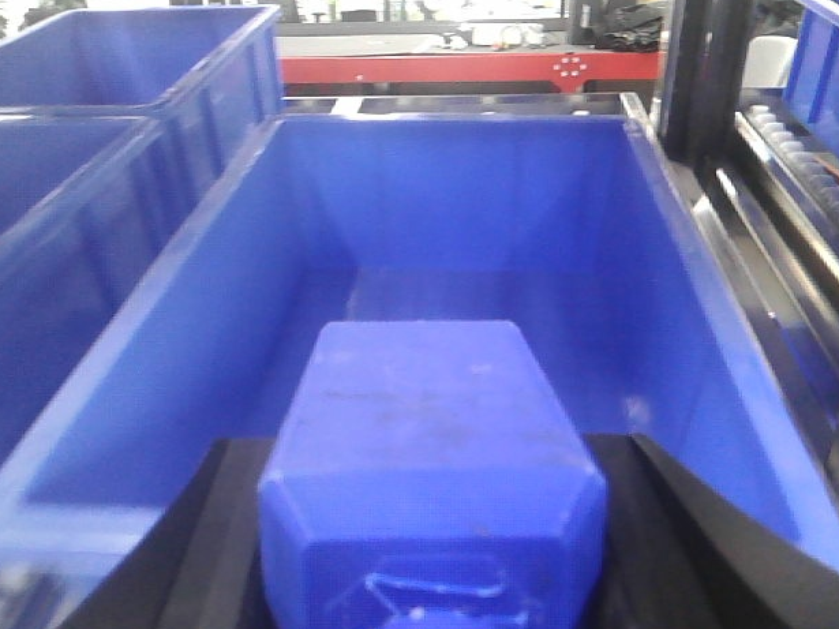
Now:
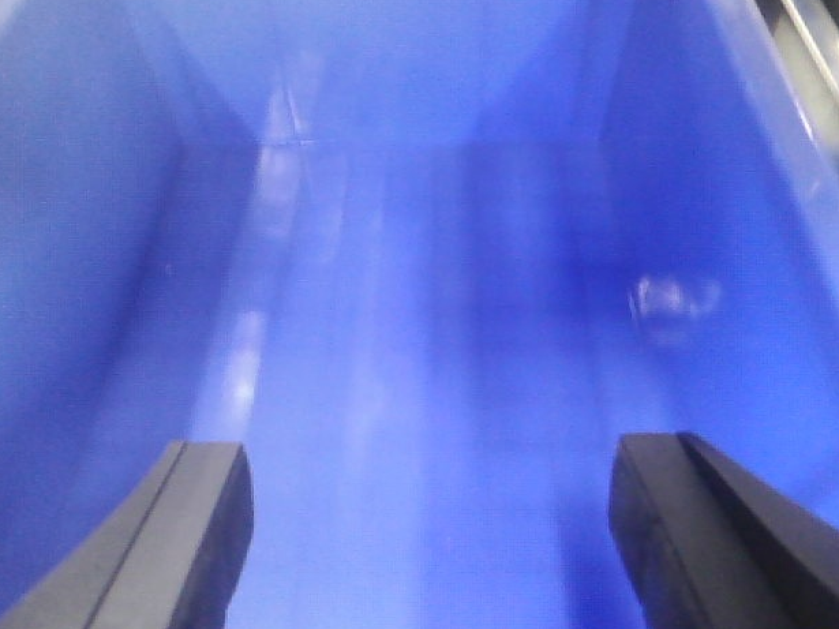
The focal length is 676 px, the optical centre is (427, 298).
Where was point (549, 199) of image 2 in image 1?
[558, 306]
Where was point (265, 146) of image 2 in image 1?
[360, 270]
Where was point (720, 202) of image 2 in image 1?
[654, 278]
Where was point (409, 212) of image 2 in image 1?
[460, 310]
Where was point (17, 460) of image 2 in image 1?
[215, 419]
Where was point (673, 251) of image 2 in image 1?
[635, 321]
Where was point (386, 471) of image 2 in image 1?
[444, 455]
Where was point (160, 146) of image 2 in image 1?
[296, 261]
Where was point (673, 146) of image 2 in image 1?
[632, 258]
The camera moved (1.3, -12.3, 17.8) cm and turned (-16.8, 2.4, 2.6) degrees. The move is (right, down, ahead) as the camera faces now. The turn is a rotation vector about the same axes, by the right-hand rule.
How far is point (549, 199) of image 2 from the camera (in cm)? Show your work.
In image 1: (558, 306)
Lens distortion: small
With the camera's turn undone = (558, 306) rotated by (16.8, -2.4, -2.6) degrees = (529, 98)
Parallax in y = 98 - 199 = -101 px
Pixels from centre = 98 - 298 = -200 px
Depth = (focal length * move down - pixels from centre * move ahead) / parallax = (676 * (-12.3) - (-200) * 17.8) / (-101) = (-8314.8 - (-3560)) / (-101) = -4754.8 / (-101) = 47.1 cm
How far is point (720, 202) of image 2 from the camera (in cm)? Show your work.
In image 1: (654, 278)
Lens distortion: small
With the camera's turn undone = (654, 278) rotated by (16.8, -2.4, -2.6) degrees = (629, 63)
Parallax in y = 63 - 202 = -139 px
Pixels from centre = 63 - 298 = -235 px
Depth = (focal length * move down - pixels from centre * move ahead) / parallax = (676 * (-12.3) - (-235) * 17.8) / (-139) = (-8314.8 - (-4183)) / (-139) = -4131.8 / (-139) = 29.7 cm
